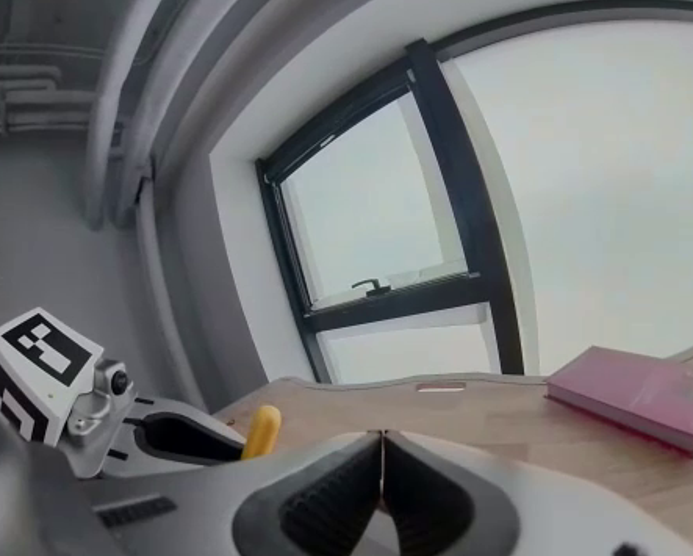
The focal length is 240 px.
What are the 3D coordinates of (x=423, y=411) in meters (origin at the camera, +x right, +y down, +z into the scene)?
(0.138, 0.245, 0.376)

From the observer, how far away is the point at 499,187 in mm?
655

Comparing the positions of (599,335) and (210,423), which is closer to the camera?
(210,423)

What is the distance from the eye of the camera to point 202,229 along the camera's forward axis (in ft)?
3.78

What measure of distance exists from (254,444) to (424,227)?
837mm

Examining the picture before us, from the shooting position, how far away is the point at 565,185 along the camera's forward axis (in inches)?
21.12

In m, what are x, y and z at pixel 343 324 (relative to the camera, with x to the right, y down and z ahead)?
(-0.017, 0.213, 1.064)

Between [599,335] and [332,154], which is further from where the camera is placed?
[332,154]

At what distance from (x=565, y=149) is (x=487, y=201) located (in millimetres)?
335

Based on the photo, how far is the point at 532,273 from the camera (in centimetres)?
62.9

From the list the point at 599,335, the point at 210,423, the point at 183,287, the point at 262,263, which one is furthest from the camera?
the point at 183,287

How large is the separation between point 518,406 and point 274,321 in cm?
101.3

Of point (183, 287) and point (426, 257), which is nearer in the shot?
point (426, 257)

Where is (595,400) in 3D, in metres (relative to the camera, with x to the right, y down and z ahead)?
(0.326, 0.152, 0.182)

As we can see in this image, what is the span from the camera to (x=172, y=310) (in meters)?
1.27

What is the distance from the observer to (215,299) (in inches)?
45.94

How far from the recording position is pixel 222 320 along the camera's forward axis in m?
1.15

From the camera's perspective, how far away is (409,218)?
867 mm

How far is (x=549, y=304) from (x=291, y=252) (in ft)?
3.69

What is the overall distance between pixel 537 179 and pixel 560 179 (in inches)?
2.97

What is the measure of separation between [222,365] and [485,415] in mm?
1411

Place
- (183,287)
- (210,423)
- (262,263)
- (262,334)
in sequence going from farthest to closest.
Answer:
(183,287)
(262,263)
(262,334)
(210,423)

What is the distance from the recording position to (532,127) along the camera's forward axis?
1.876 ft
